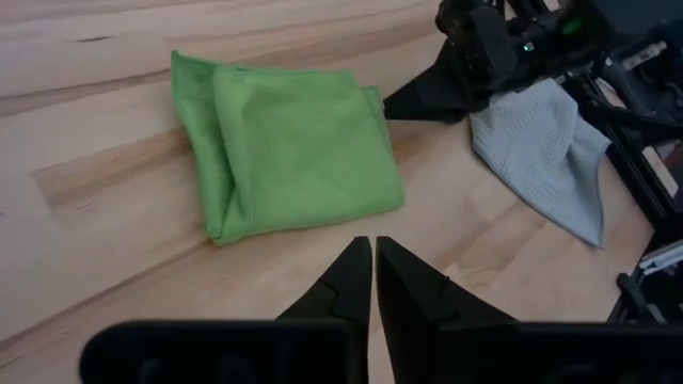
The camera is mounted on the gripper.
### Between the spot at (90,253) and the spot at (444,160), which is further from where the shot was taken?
Farther: the spot at (444,160)

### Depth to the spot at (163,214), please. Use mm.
The camera is 255 mm from the spot at (163,214).

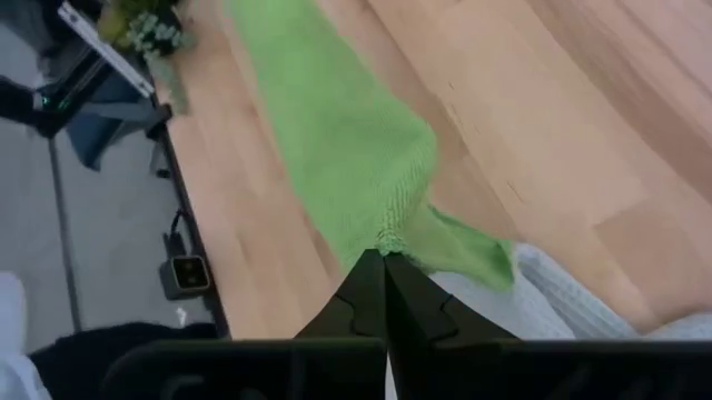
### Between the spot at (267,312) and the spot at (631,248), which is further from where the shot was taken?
Farther: the spot at (267,312)

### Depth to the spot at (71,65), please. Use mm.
The camera is 647 mm from the spot at (71,65).

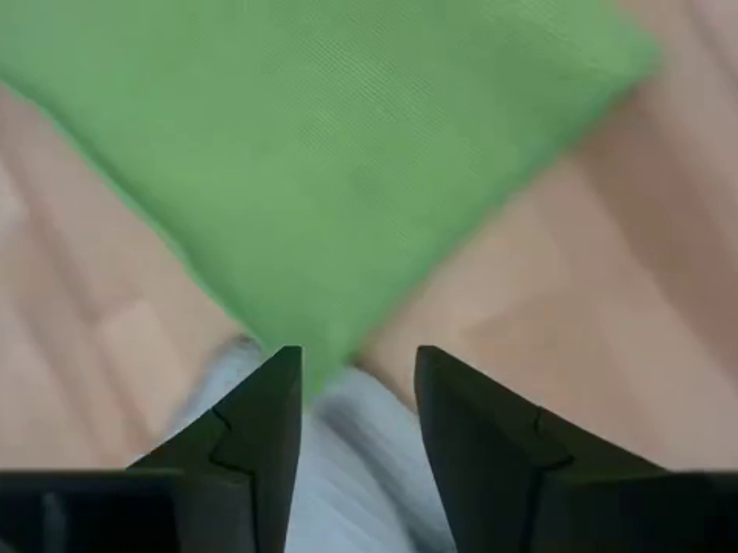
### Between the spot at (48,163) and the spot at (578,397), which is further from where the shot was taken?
Farther: the spot at (48,163)

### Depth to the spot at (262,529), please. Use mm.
The camera is 65 mm from the spot at (262,529).

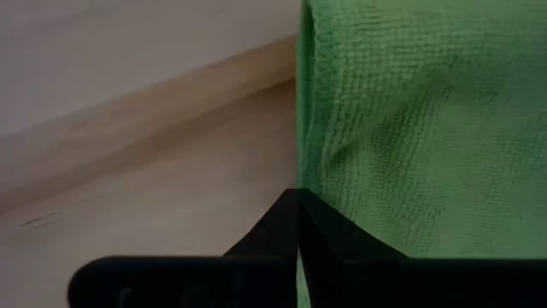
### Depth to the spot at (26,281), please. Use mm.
The camera is 118 mm from the spot at (26,281).

